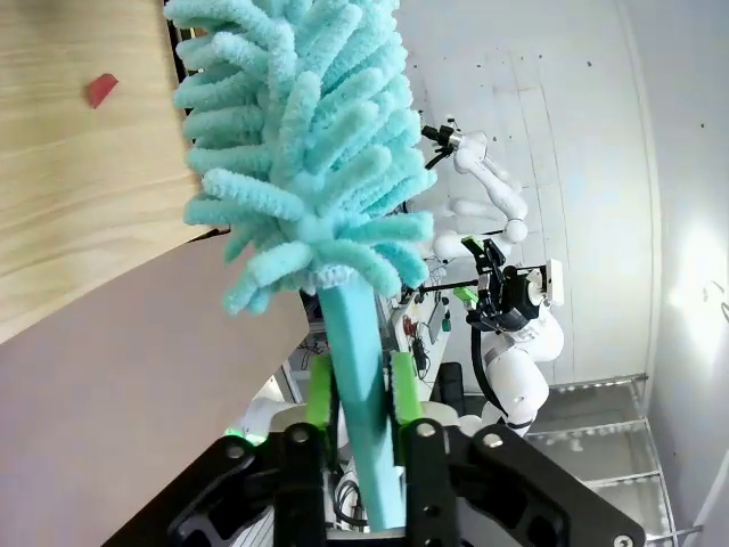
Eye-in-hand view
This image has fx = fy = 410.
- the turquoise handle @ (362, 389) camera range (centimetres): 12.9
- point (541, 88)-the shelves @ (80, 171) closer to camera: shelves @ (80, 171)
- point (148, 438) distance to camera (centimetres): 55.1
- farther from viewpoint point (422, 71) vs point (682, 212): point (422, 71)
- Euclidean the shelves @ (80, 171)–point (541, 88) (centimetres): 341.9
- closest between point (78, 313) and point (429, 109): point (78, 313)
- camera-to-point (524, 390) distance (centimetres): 69.4
